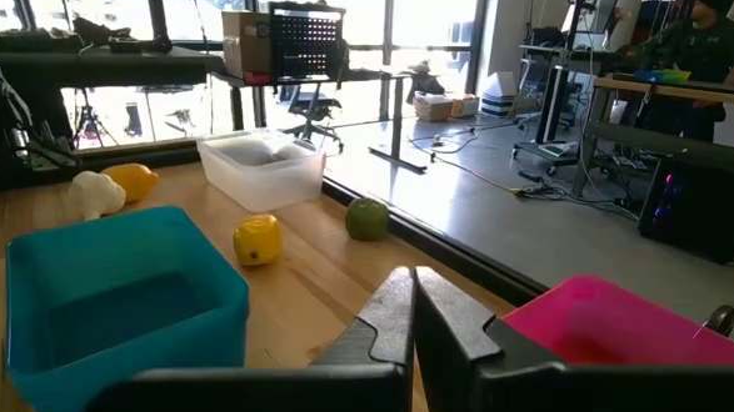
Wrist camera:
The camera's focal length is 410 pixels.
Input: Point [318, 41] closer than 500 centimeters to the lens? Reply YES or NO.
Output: YES
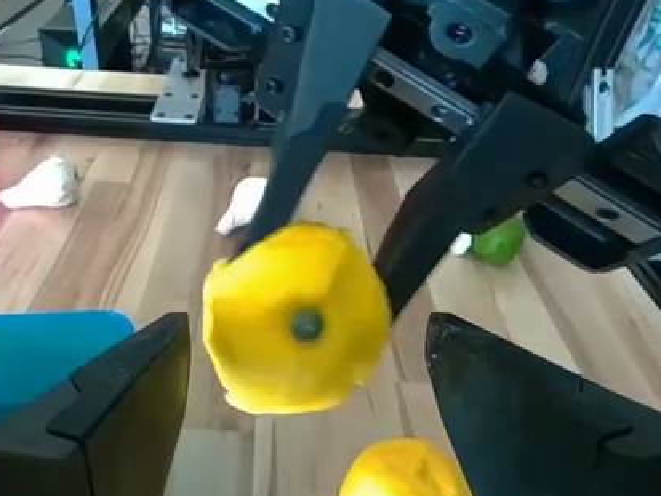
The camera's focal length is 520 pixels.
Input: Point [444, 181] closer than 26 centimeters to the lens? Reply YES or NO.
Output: YES
